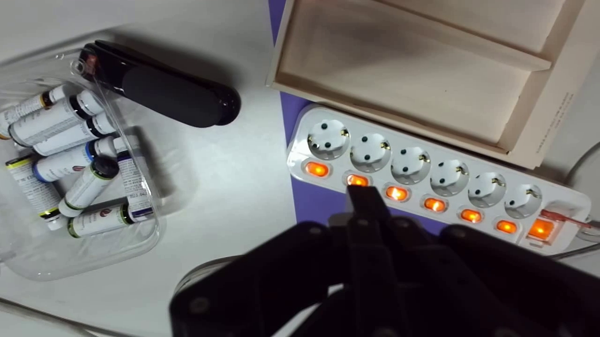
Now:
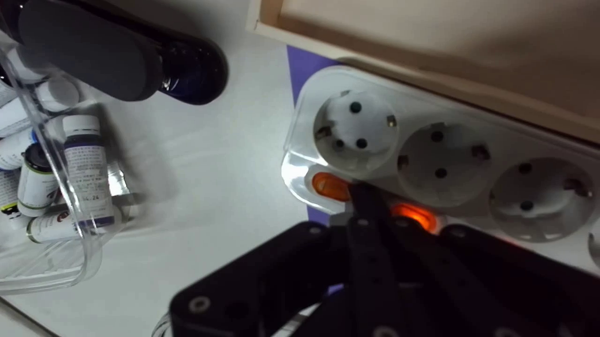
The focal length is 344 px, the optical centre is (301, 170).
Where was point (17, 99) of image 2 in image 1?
[77, 125]
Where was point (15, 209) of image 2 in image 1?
[54, 213]
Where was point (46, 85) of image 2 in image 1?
[103, 115]
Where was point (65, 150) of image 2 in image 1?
[121, 161]
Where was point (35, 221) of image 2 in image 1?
[76, 219]
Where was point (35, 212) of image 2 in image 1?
[76, 212]
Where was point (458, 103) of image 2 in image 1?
[376, 123]
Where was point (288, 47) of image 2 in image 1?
[282, 92]
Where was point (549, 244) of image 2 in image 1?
[416, 185]
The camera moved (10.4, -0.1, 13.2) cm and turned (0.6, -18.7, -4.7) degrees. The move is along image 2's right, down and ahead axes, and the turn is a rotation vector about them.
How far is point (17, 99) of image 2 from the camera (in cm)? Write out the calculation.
Same point in image 1: (77, 125)
Lens distortion: small
With the camera's turn undone = (77, 125) rotated by (-0.6, 18.7, 4.7) degrees = (216, 123)
Disparity in x = 216 - 17 = 199 px
Pixels from centre = 216 - 301 = -85 px
Depth = (focal length * move right - pixels from centre * move ahead) / disparity = (344 * 10.4 - (-85) * 13.2) / 199 = (3577.6 - (-1122)) / 199 = 4699.6 / 199 = 23.6 cm
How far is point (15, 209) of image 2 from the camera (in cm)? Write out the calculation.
Same point in image 1: (54, 213)
Lens distortion: small
With the camera's turn undone = (54, 213) rotated by (-0.6, 18.7, 4.7) degrees = (193, 197)
Disparity in x = 193 - 15 = 178 px
Pixels from centre = 193 - 301 = -108 px
Depth = (focal length * move right - pixels from centre * move ahead) / disparity = (344 * 10.4 - (-108) * 13.2) / 178 = (3577.6 - (-1425.6)) / 178 = 5003.2 / 178 = 28.1 cm
